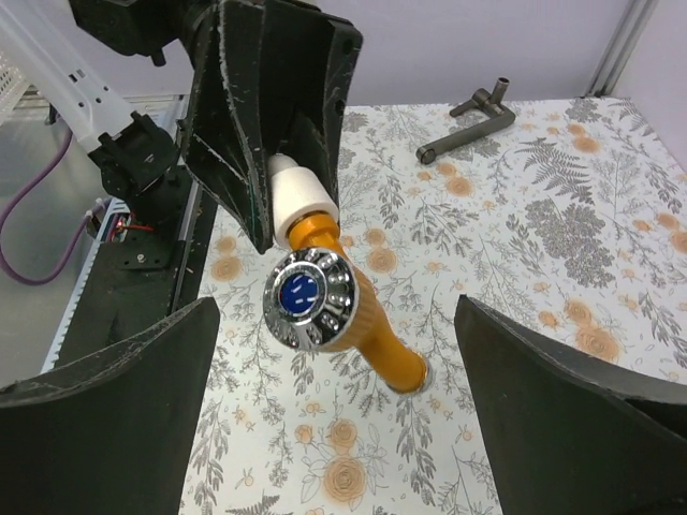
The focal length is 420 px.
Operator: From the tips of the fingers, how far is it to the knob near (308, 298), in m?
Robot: 0.011
